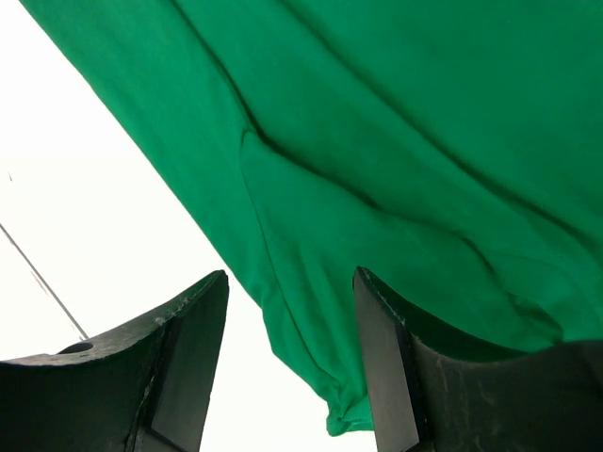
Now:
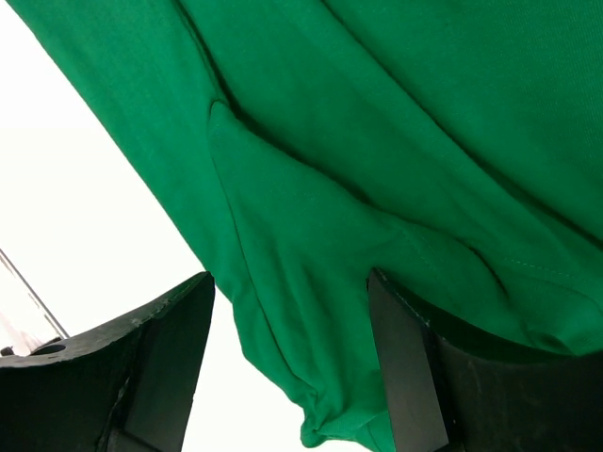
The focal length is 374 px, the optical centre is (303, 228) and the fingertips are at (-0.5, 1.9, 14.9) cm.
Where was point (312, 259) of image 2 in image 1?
[330, 260]
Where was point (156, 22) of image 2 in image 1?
[196, 71]
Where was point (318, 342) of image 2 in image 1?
[339, 334]
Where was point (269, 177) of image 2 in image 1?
[293, 190]
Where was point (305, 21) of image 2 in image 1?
[317, 65]
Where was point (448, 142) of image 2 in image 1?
[436, 153]
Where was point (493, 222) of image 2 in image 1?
[478, 215]
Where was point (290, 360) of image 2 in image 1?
[315, 354]
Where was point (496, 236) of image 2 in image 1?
[482, 226]
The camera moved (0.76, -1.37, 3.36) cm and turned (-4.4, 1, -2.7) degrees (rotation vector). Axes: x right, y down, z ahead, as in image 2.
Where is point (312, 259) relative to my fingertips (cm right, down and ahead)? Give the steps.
In image 1: (330, 260)
Lens distortion: small
Without the rotation = (330, 260) rotated by (4.4, -1, 2.7) degrees = (323, 232)
Shift in y = 232 - 259 = -27 px
Pixels from centre = 232 - 228 = 4 px
Depth = (focal length * move down - pixels from centre * move ahead) / shift = (374 * (-1.37) - 4 * 3.36) / (-27) = (-512.38 - 13.44) / (-27) = -525.82 / (-27) = 19.5 cm
Right of the camera = (x - centre x) * depth / focal length = (312 - 303) * 19.5 / 374 = 0.5 cm
Down from the camera = (y - centre y) * depth / focal length = (259 - 228) * 19.5 / 374 = 1.6 cm
Offset = (right, down, depth) - fingertips = (0.5, 1.6, 19.5) - (-0.5, 1.9, 14.9) = (1.0, -0.3, 4.6) cm
Between the fingers? no
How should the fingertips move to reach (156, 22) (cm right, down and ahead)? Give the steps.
In image 1: (196, 71)
Lens distortion: small
Without the rotation = (196, 71) rotated by (4.4, -1, 2.7) degrees = (193, 30)
Shift in x = 193 - 156 = 37 px
Pixels from centre = 193 - 303 = -110 px
Depth = (focal length * move right - pixels from centre * move ahead) / shift = (374 * 0.76 - (-110) * 3.36) / 37 = (284.24 - (-369.6)) / 37 = 653.84 / 37 = 17.7 cm
Right of the camera: about -7.0 cm
Down from the camera: about -9.9 cm
Offset = (right, down, depth) - fingertips = (-7.0, -9.9, 17.7) - (-0.5, 1.9, 14.9) = (-6.5, -11.8, 2.8) cm
Between the fingers? no
